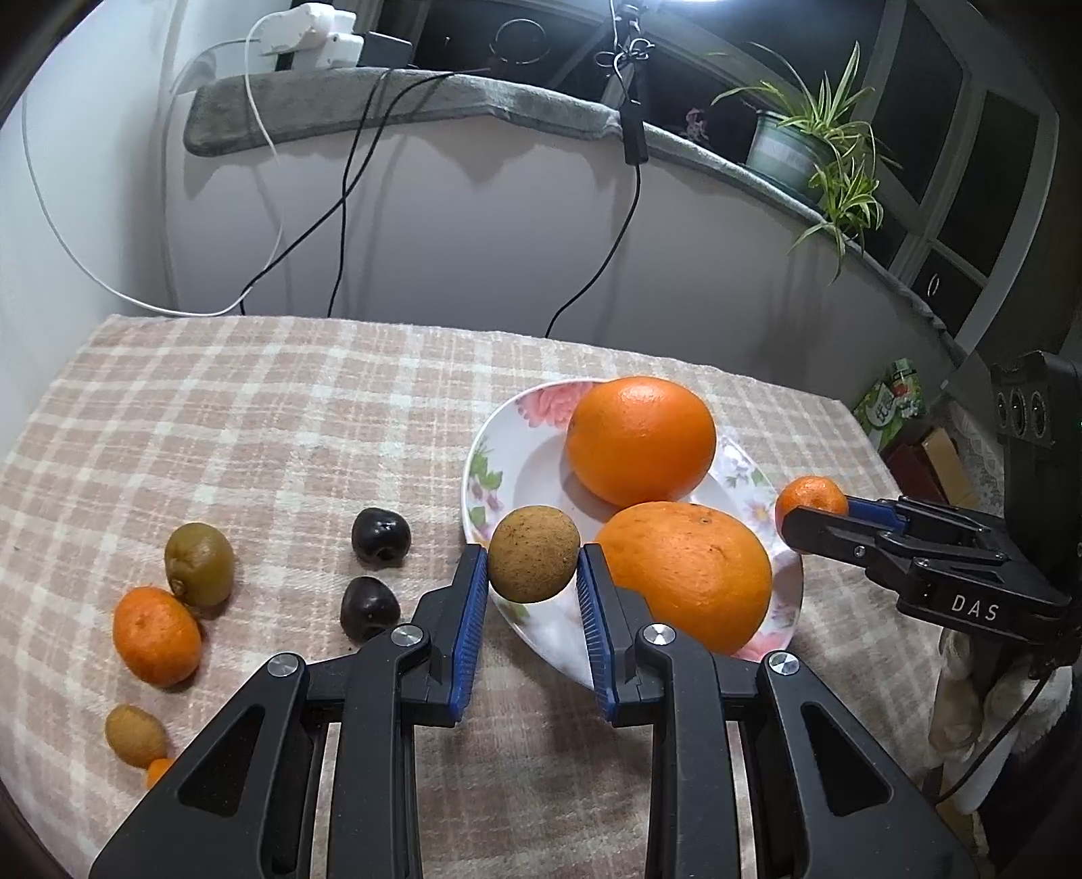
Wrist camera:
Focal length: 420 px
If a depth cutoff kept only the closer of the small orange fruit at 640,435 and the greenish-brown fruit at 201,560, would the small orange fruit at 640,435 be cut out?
yes
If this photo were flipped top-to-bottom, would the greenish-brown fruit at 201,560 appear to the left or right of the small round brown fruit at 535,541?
left
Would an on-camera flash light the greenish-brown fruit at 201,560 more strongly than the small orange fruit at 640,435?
yes
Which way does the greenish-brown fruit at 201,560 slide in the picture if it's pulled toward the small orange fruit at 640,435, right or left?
right
